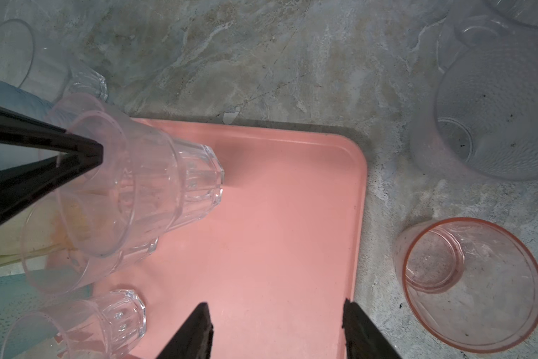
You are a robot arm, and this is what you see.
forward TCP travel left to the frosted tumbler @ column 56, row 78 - 22 cm.
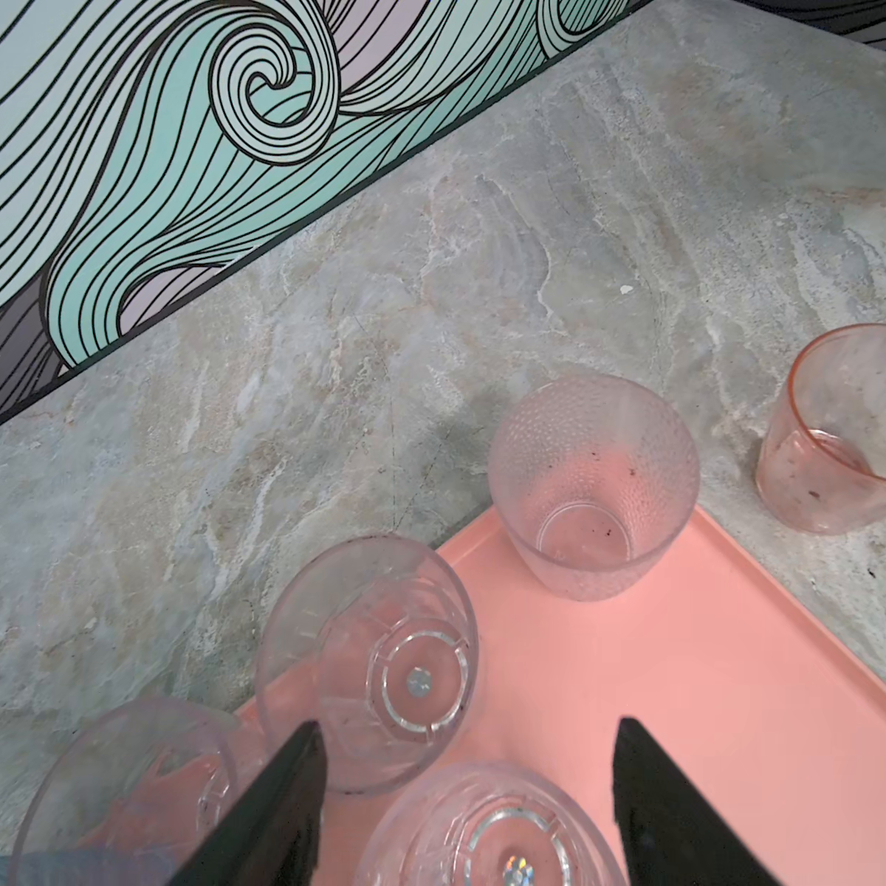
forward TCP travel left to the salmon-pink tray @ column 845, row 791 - 6 cm.
